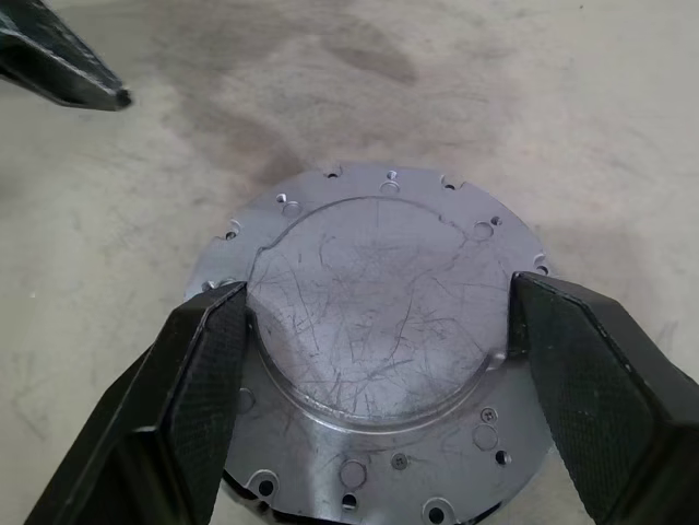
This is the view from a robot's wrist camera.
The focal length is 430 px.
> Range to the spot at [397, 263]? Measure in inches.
about 4.1 in
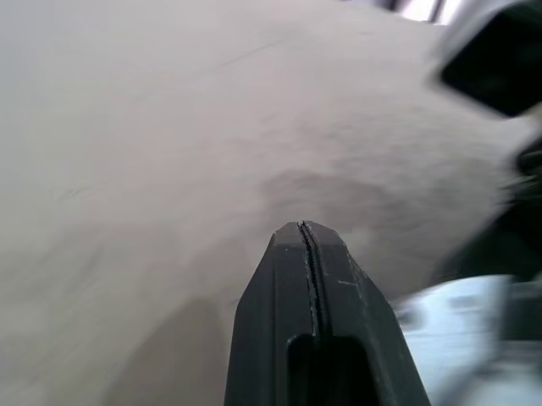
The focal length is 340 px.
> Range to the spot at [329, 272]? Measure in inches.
about 2.7 in
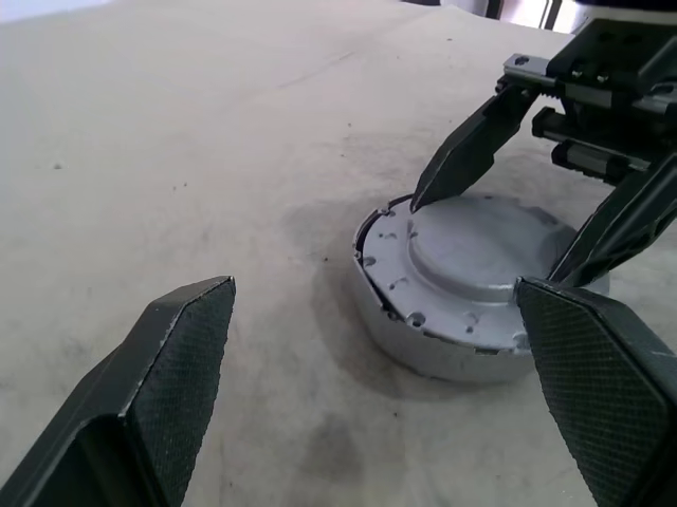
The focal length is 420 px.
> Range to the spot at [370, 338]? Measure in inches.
about 6.8 in
